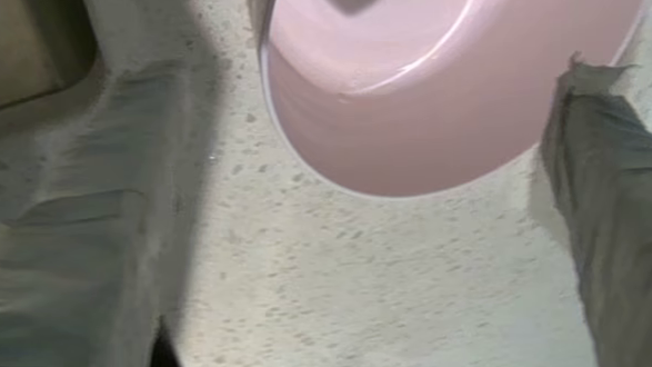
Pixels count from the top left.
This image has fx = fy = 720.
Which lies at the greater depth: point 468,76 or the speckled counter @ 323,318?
the speckled counter @ 323,318
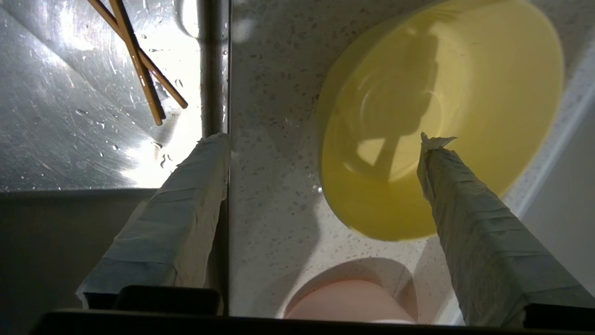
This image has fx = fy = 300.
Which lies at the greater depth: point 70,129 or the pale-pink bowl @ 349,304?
point 70,129
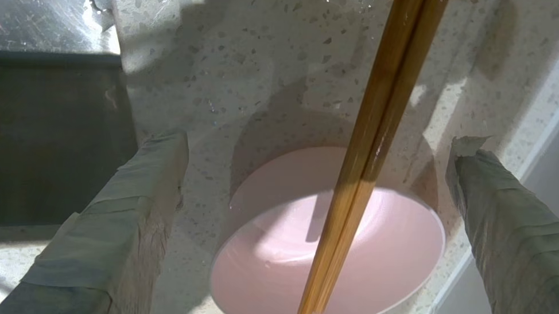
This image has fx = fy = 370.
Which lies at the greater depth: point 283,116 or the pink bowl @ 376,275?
the pink bowl @ 376,275
